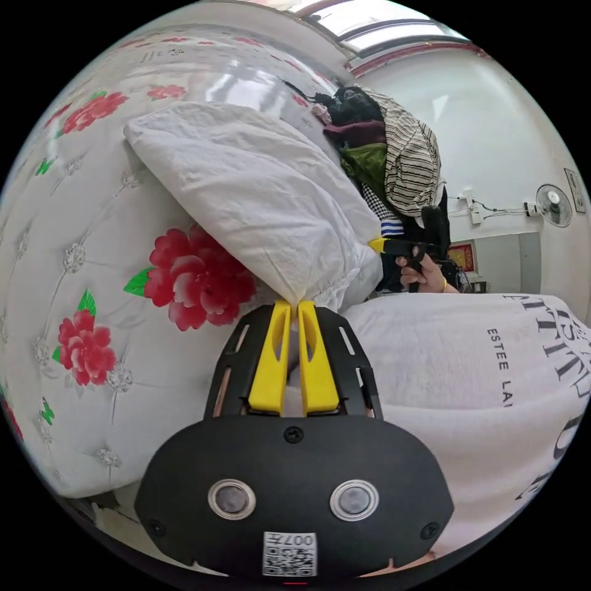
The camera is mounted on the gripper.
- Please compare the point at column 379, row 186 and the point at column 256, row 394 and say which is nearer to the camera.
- The point at column 256, row 394.
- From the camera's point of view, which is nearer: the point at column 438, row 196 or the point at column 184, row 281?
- The point at column 184, row 281.
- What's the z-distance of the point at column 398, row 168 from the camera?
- 0.496 m.
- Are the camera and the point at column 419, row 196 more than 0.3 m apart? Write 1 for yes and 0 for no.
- 1
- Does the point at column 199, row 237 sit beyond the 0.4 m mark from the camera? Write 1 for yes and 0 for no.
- 0
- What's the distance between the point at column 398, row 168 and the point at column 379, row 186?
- 0.112 m.
